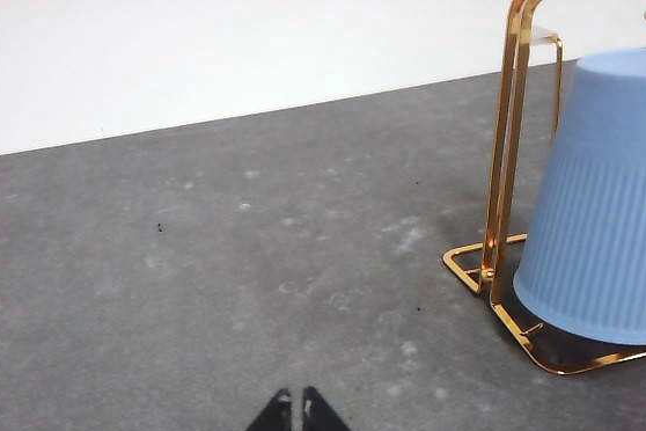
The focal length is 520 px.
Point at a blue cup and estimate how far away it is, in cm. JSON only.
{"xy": [587, 272], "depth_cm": 22.5}
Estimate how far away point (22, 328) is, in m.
0.352
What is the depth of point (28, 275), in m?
0.408
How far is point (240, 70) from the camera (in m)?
0.658
